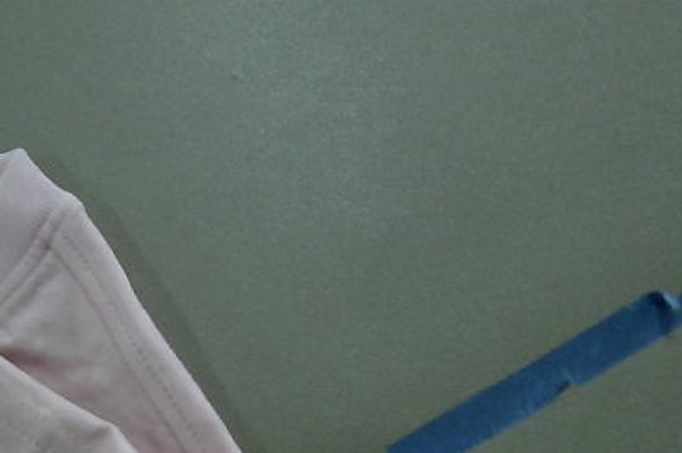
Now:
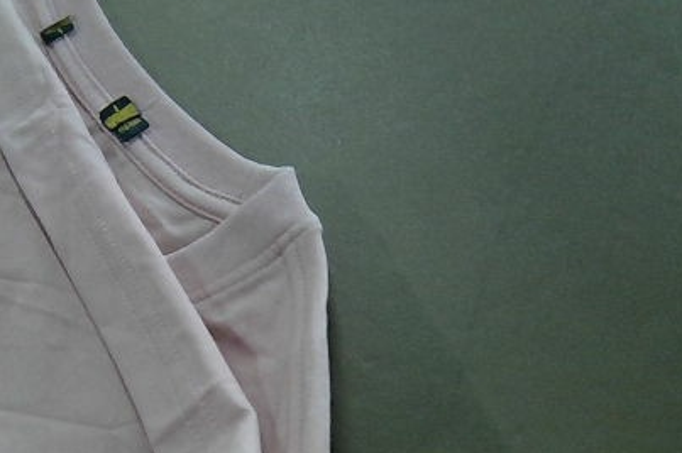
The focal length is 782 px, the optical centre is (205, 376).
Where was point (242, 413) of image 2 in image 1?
moved
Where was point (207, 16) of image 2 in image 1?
out of view
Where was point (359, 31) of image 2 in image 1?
out of view
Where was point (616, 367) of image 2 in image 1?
out of view
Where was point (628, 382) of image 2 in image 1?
out of view
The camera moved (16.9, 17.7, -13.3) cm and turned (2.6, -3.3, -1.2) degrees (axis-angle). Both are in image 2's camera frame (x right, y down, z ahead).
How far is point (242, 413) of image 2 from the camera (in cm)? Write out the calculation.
Same point in image 1: it moved, so can't triangulate
Depth: about 21.3 cm
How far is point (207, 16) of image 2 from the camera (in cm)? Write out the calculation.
Same point in image 1: out of view, so can't triangulate
Depth: about 27.3 cm
